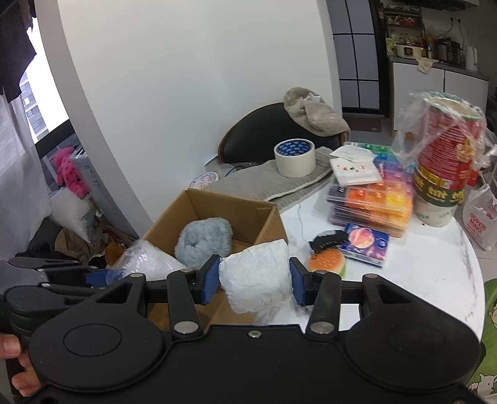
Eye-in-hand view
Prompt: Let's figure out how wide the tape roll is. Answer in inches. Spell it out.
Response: three inches

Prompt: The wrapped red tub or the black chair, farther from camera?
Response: the black chair

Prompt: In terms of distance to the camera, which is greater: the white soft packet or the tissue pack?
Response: the tissue pack

